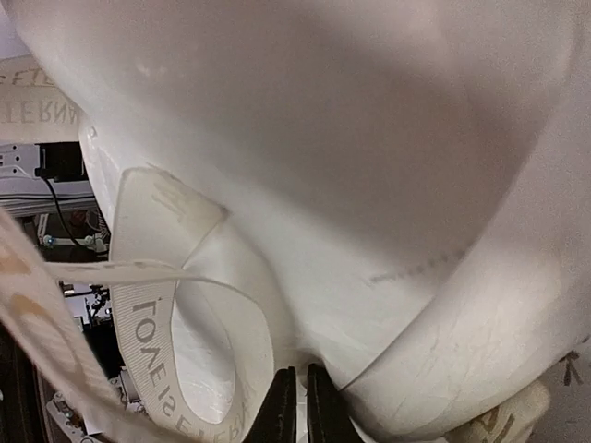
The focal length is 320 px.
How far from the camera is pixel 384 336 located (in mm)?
66

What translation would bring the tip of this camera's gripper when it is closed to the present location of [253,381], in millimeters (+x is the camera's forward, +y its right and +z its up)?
(10, -17, -6)

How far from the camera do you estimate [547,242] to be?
0.134ft

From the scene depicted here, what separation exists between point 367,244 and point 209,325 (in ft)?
0.25

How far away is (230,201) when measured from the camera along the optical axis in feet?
0.27

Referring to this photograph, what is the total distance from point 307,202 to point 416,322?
35 mm

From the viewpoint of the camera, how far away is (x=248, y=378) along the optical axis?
0.10 meters

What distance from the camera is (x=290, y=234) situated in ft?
0.25

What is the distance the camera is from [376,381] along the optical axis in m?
0.07

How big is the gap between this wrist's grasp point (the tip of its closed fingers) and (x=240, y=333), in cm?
2.7

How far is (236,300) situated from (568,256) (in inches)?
3.57

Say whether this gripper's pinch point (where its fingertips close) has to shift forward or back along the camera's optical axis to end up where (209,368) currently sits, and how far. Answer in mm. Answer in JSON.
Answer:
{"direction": "forward", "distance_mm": 24}

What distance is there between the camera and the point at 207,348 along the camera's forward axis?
0.12m

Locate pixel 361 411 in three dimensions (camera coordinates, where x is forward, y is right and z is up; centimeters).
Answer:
(7.1, 1.7, -5.0)

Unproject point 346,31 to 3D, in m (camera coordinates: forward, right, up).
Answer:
(0.046, 0.008, 0.032)

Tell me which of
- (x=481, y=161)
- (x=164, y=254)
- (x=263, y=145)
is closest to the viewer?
(x=481, y=161)

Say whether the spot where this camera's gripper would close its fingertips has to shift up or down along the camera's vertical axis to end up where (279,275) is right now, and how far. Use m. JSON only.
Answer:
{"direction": "up", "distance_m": 0.037}

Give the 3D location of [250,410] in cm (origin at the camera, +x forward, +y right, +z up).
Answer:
(10.5, -1.8, -7.3)

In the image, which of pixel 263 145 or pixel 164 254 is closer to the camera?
pixel 263 145

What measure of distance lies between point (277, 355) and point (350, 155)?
0.223ft

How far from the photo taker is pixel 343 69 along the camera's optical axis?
1.98 inches

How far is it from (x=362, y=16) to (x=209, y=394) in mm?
139

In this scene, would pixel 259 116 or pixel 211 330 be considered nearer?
pixel 259 116

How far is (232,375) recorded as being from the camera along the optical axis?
11.2 centimetres

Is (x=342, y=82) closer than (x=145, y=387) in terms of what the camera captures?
Yes

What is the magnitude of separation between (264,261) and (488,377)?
63mm

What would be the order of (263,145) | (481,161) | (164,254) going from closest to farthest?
(481,161) → (263,145) → (164,254)
